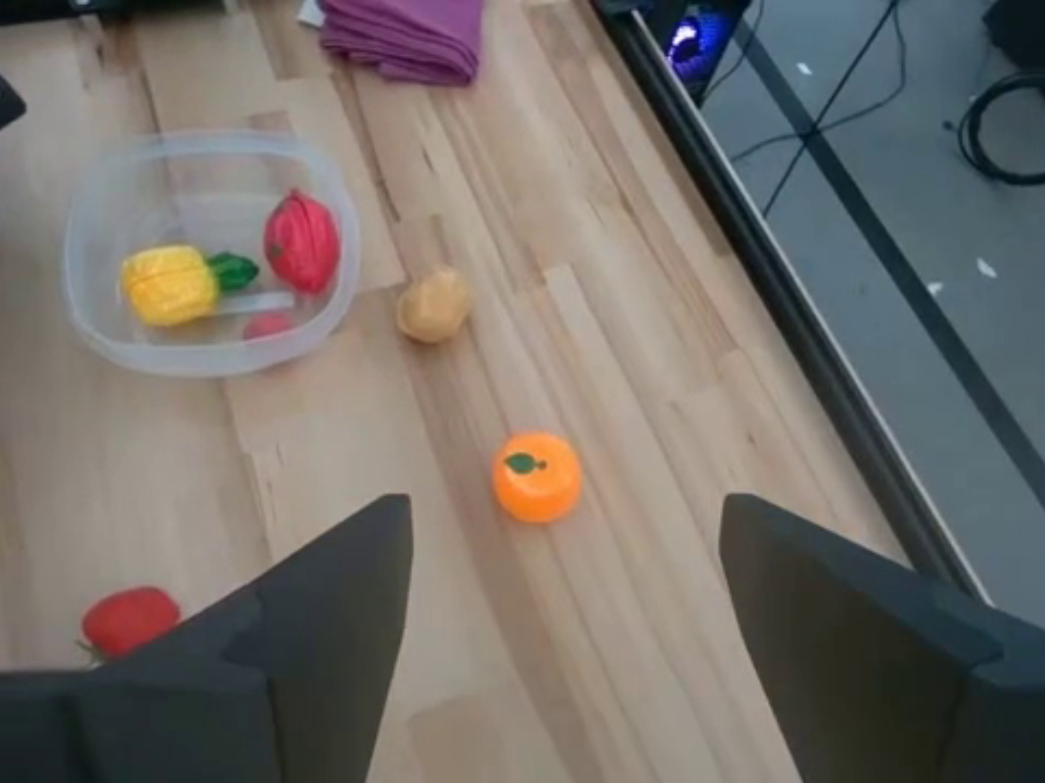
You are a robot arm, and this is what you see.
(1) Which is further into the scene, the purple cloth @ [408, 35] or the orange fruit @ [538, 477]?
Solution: the purple cloth
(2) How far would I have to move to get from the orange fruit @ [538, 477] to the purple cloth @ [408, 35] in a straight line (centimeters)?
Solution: 37.9 cm
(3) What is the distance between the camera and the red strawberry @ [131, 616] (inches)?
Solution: 14.4 in
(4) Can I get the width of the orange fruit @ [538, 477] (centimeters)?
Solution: 5.1 cm
